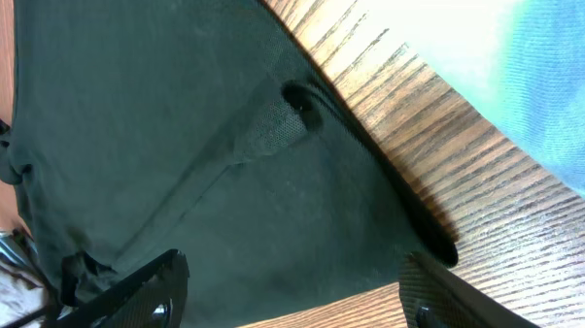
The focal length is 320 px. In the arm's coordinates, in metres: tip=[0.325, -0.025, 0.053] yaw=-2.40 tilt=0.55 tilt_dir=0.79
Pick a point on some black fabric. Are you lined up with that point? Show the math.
Black fabric: at (186, 149)
Going straight down, the gripper lands at: (365, 177)
Error right in the image ≈ -0.125 m
Error up in the image ≈ -0.020 m (as if seen from straight overhead; perspective puts the point's pixel above the landing spot)
Image right, in the arm's axes = (cos(yaw), sin(yaw)) = (cos(-2.40), sin(-2.40)) = (-0.737, -0.675)
Image up, in the arm's axes = (-sin(yaw), cos(yaw)) = (0.675, -0.737)
Move = error right × image right + error up × image up = -0.125 × (-0.737, -0.675) + (-0.020) × (0.675, -0.737) = (0.079, 0.099) m
New position = tip + move = (0.325, -0.025) + (0.079, 0.099) = (0.404, 0.074) m
Length of the move = √(0.079² + 0.099²) = 0.127 m
Lined up (within 0.02 m)? 0.127 ≥ 0.02, so no
